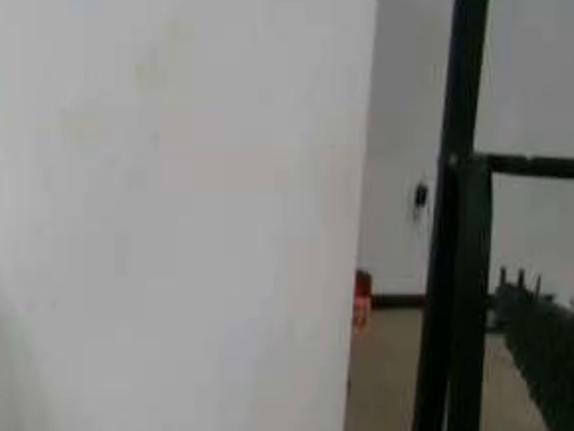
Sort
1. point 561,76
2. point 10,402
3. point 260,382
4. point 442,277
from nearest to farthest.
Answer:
point 10,402 → point 260,382 → point 442,277 → point 561,76

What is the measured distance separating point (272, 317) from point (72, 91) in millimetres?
218

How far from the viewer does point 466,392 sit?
94.6 cm

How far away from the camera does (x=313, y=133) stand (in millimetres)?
557

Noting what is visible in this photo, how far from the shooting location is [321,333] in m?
0.576

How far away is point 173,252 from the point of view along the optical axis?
51.6 cm

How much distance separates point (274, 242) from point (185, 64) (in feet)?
0.438

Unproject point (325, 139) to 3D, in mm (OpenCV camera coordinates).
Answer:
(30, -47, 562)

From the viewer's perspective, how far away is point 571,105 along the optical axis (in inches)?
103.49

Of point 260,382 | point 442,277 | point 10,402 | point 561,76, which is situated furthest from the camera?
point 561,76

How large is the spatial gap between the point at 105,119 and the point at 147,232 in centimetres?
7.4

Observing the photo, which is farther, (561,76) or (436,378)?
(561,76)

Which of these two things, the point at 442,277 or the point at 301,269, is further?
the point at 442,277

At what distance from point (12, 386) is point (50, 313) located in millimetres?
53

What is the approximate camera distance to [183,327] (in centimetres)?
52.5

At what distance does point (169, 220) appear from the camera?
1.685 feet

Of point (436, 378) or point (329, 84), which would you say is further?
point (436, 378)

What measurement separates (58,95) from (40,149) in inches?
1.31

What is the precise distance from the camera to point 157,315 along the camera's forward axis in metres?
0.515

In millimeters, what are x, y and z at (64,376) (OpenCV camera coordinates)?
(-177, 96, 488)

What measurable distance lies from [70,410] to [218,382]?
0.415 feet

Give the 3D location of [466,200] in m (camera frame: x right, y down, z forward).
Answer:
(0.247, -0.013, 0.981)

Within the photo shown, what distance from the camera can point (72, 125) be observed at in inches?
18.79
